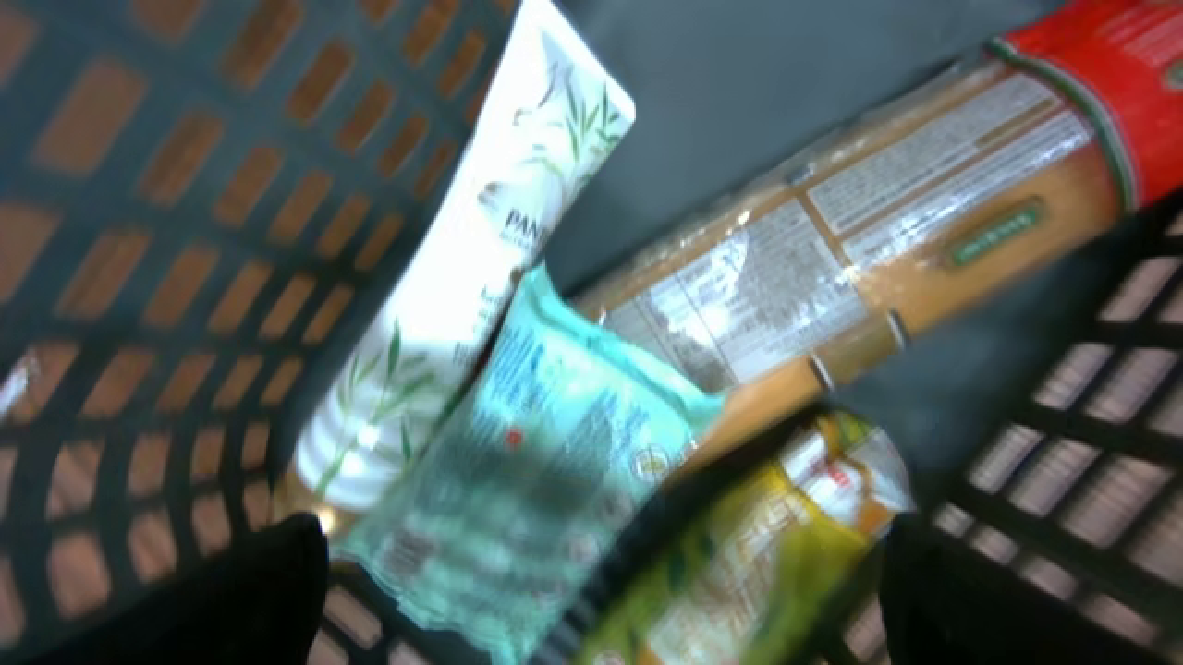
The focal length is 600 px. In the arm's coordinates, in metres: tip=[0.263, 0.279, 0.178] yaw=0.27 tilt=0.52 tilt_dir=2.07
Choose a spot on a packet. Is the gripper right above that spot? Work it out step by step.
Packet: pixel (577, 422)
Spot straight below the gripper: (630, 452)
Offset right in the image ~ -0.017 m
Offset up in the image ~ 0.010 m
Image right, in the arm's axes = (cos(yaw), sin(yaw)) = (cos(0.27), sin(0.27)) = (0.964, 0.267)
Image up, in the arm's axes = (-sin(yaw), cos(yaw)) = (-0.267, 0.964)
Move = offset right * image right + offset up * image up = -0.017 * (0.964, 0.267) + 0.010 * (-0.267, 0.964) = (-0.019, 0.005) m
New position = tip + move = (0.263, 0.279) + (-0.019, 0.005) = (0.244, 0.284) m
Distance to move = sqrt((-0.019)**2 + 0.005**2) = 0.01965 m
Lined up (within 0.02 m)? 0.01965 < 0.02, so yes
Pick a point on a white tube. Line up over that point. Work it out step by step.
White tube: pixel (557, 113)
Spot straight below the gripper: (630, 452)
Offset right in the image ~ -0.026 m
Offset up in the image ~ 0.113 m
Image right, in the arm's axes = (cos(yaw), sin(yaw)) = (cos(0.27), sin(0.27)) = (0.964, 0.267)
Image up, in the arm's axes = (-sin(yaw), cos(yaw)) = (-0.267, 0.964)
Move = offset right * image right + offset up * image up = -0.026 * (0.964, 0.267) + 0.113 * (-0.267, 0.964) = (-0.055, 0.102) m
New position = tip + move = (0.263, 0.279) + (-0.055, 0.102) = (0.208, 0.381) m
Distance to move = sqrt((-0.055)**2 + 0.102**2) = 0.116 m
Lined up already (within 0.02 m)? 0.116 >= 0.02, so no
